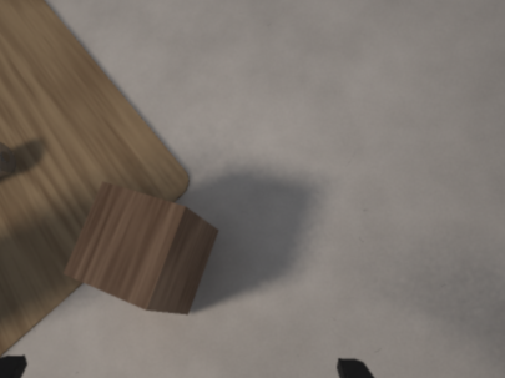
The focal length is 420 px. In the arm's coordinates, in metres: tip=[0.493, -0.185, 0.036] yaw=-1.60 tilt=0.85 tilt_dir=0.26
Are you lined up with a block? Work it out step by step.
Block: at (142, 250)
Spot straight below the gripper: (249, 350)
Gap right in the image ≈ -0.033 m
Gap up in the image ≈ 0.041 m
Image right, in the arm's axes = (cos(yaw), sin(yaw)) = (cos(-1.60), sin(-1.60)) = (-0.029, -1.000)
Image up, in the arm's axes = (-sin(yaw), cos(yaw)) = (1.000, -0.029)
Move = gap right · image right + gap up · image up = -0.033 · (-0.029, -1.000) + 0.041 · (1.000, -0.029) = (0.042, 0.032) m
Target = tip + move = (0.493, -0.185) + (0.042, 0.032) = (0.535, -0.153) m
Length of the move = √(0.042² + 0.032²) = 0.053 m
Lined up (within 0.02 m)? 0.053 ≥ 0.02, so no
